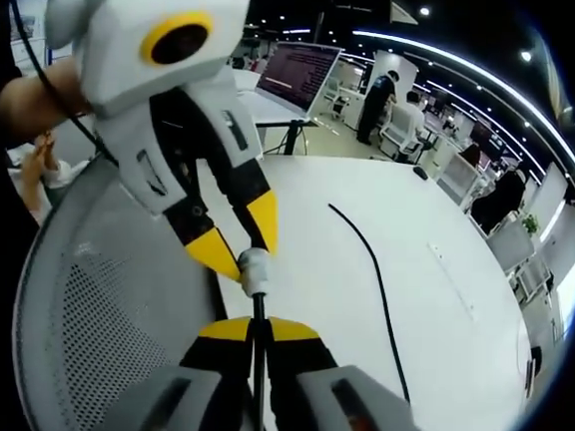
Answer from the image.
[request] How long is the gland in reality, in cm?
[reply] 2.9
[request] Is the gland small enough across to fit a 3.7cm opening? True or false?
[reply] True
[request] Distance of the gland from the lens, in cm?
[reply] 12.1
